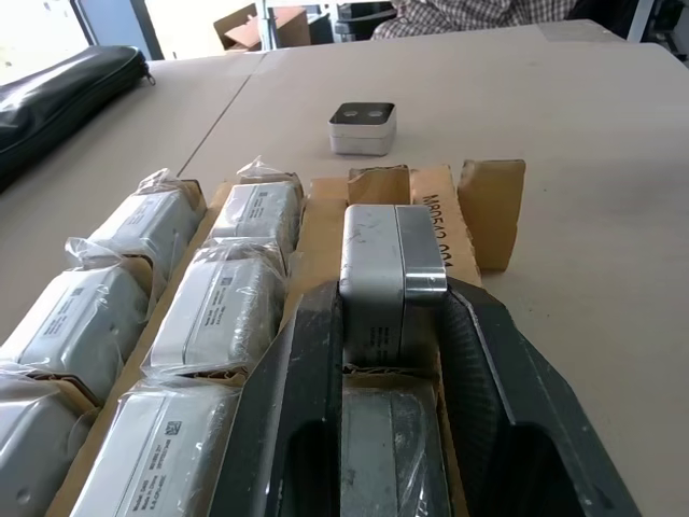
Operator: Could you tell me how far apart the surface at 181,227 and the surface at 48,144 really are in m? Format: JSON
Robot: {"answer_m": 0.245}
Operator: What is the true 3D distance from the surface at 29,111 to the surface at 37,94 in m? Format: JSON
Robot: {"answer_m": 0.030}
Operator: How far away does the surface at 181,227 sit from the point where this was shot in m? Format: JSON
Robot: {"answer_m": 0.164}
